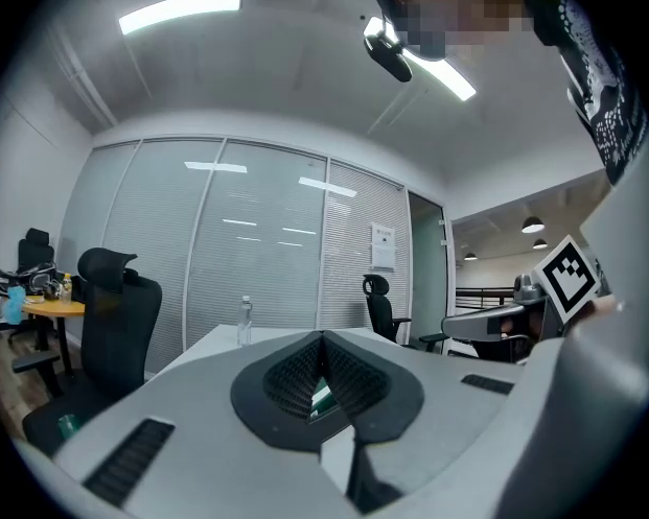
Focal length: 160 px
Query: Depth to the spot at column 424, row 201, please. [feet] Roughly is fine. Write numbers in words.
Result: seven feet
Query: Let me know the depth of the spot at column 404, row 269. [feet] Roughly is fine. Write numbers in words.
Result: six feet
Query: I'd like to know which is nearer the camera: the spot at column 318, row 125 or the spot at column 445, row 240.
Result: the spot at column 318, row 125
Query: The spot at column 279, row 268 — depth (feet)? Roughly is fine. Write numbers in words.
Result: four feet
